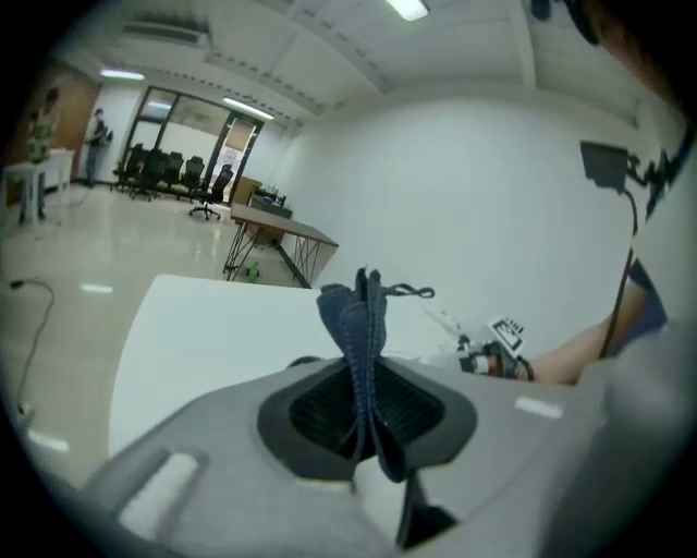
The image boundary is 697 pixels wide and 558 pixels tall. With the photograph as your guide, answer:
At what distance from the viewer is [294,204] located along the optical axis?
2.463 meters

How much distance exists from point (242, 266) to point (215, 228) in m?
1.364

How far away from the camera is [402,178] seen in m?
1.226

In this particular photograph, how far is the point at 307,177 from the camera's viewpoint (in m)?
2.314

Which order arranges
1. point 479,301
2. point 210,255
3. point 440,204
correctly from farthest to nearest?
point 210,255 > point 440,204 > point 479,301

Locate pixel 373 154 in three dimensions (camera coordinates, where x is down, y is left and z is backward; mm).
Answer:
(-1287, -177, -1470)

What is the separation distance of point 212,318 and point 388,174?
1576mm

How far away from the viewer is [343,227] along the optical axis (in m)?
1.627

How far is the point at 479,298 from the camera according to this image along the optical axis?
0.793m

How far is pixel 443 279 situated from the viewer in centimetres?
94.8

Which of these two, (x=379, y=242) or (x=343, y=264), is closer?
(x=379, y=242)

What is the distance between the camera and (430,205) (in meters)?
1.054

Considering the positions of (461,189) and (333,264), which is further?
(333,264)

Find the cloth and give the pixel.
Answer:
(366, 327)

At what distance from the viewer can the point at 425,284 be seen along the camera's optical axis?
1.023m

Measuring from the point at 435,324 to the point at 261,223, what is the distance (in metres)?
1.348

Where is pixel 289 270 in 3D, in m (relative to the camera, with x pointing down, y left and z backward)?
(-0.097, 0.969, -2.279)

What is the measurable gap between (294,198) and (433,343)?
2.823 metres
